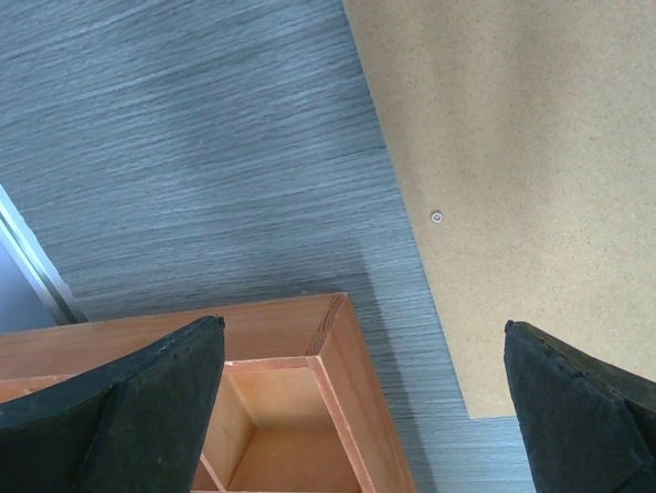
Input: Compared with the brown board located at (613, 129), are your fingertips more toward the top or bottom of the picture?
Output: Bottom.
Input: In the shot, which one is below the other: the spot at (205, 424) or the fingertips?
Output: The spot at (205, 424).
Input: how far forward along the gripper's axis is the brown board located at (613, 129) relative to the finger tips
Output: About 6.9cm.
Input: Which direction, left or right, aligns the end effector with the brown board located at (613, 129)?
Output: Right.
